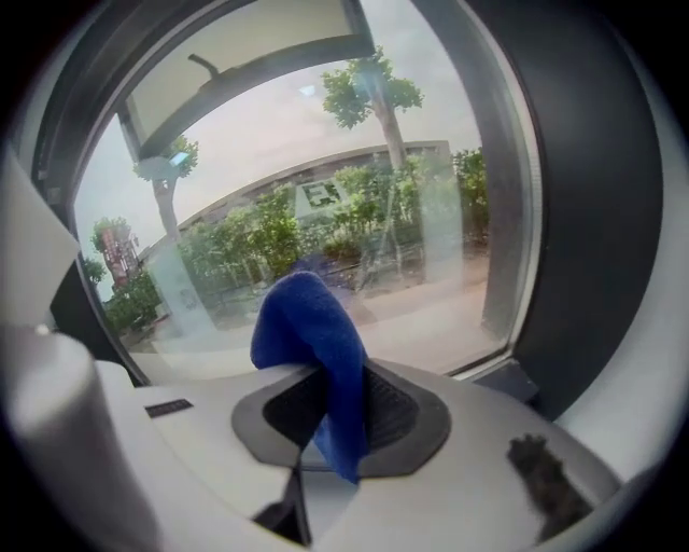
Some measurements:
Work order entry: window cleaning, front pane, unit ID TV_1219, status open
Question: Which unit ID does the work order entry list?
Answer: The work order lists unit ID TV_1219.

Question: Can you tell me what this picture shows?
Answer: A wide-angle view from a gripper holding a blue cloth in front of a large window, with trees, shrubs and a building outside.

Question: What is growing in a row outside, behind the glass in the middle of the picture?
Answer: Green leafy shrubs

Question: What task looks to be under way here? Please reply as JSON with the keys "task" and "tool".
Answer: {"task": "probably wiping the window", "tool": "blue cloth"}

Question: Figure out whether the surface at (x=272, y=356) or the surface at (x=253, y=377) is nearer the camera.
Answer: surface at (x=253, y=377)

